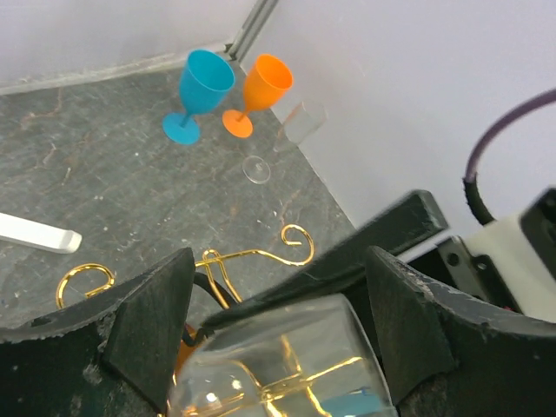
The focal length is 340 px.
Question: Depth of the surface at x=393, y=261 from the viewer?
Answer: Somewhere near 12.0 cm.

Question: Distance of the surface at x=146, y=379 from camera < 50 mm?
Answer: no

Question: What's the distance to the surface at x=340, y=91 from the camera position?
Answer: 76.7 cm from the camera.

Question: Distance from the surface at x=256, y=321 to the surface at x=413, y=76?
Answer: Close to 65.4 cm.

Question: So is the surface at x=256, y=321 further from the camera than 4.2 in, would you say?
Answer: yes

